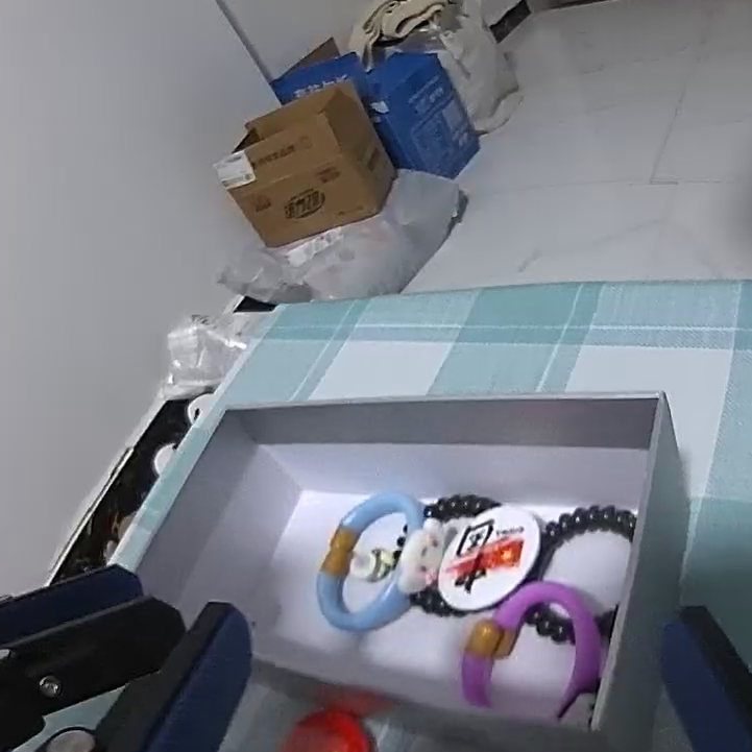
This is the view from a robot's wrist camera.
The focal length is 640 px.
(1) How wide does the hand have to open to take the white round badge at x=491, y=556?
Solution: My estimate is 4.2 cm.
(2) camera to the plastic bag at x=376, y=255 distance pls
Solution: Roughly 109.3 cm from the viewpoint.
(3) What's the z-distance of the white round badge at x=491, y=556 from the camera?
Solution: 21.7 cm.
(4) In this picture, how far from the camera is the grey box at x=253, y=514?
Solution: I'd say 27.2 cm.
